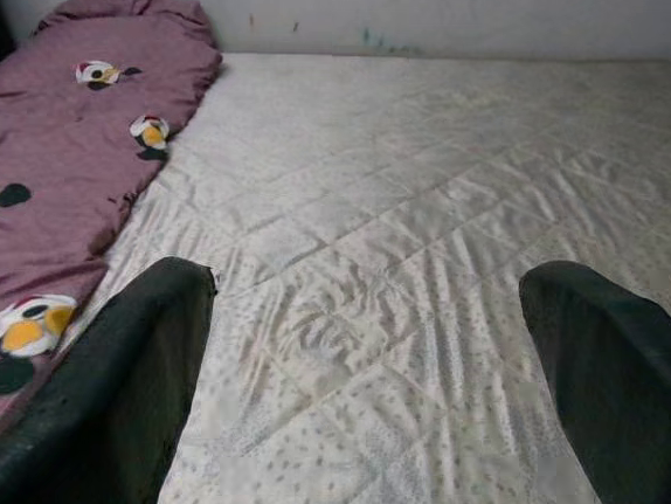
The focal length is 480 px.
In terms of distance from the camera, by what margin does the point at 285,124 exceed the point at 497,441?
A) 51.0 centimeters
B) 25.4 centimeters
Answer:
A
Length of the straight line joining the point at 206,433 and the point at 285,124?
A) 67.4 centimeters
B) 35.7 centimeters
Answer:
A
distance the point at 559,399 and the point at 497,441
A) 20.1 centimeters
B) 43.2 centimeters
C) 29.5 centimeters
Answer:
B
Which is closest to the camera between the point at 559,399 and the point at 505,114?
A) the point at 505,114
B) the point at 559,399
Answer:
B
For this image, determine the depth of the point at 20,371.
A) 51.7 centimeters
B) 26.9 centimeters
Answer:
A
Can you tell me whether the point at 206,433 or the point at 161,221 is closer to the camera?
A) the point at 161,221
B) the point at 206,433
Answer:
B
